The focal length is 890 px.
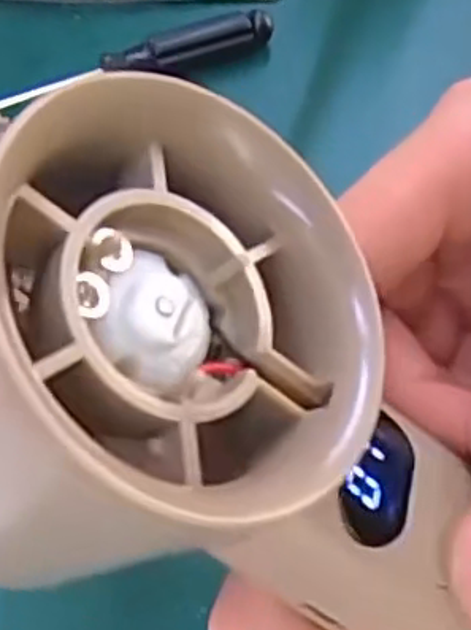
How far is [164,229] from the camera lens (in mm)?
121

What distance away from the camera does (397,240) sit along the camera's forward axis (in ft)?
0.51

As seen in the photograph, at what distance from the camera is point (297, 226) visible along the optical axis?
0.13 meters

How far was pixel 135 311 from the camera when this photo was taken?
0.374 ft

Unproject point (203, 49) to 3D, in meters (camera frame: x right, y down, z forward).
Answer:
(-0.011, -0.089, 0.290)

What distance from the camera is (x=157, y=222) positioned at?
120mm

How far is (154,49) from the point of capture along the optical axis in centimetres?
28.6

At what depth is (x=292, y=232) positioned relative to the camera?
0.421ft

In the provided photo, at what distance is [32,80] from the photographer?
0.983ft

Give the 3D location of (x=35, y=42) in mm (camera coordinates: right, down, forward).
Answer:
(-72, -98, 308)

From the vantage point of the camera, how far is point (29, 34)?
31.2 cm

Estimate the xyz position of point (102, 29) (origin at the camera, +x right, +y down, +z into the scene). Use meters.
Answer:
(-0.048, -0.103, 0.310)
